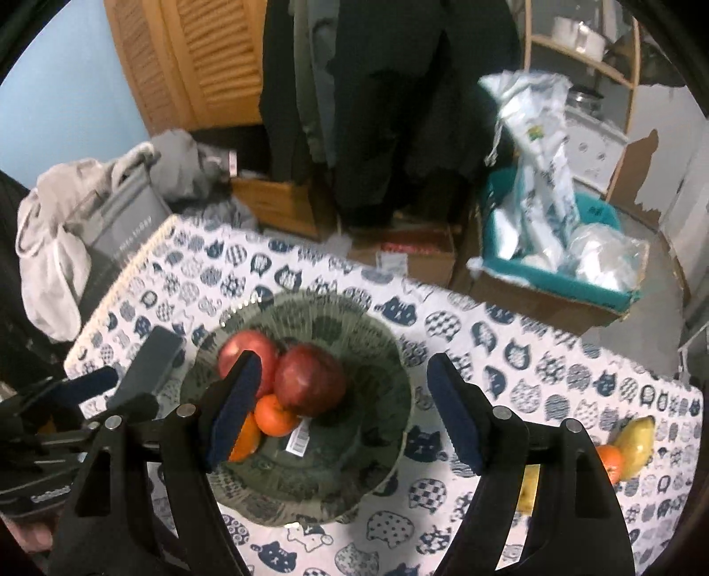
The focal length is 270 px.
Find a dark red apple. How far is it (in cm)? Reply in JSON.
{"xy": [311, 383], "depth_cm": 22.1}
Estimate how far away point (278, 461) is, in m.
0.239
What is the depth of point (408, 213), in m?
0.773
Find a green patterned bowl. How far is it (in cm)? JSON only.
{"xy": [355, 446], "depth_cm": 23.4}
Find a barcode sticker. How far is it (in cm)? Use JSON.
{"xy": [395, 262], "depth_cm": 64.9}
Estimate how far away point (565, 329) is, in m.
0.411
